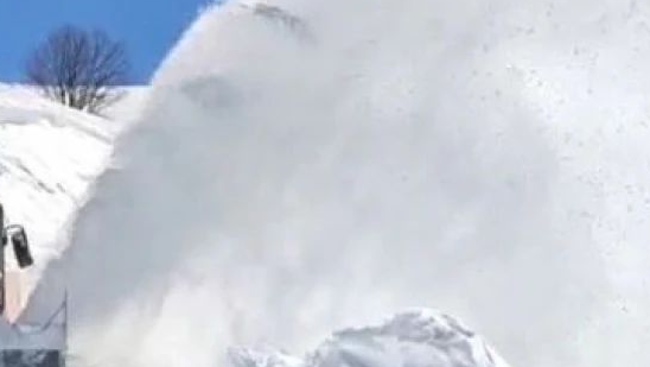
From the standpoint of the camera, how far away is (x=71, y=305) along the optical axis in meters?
9.67

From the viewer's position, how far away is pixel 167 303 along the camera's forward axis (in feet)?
31.7

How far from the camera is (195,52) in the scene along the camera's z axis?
10.6 metres

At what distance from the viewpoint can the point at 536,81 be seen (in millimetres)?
9605

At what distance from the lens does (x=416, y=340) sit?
245 inches

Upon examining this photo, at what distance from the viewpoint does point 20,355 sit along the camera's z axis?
813cm
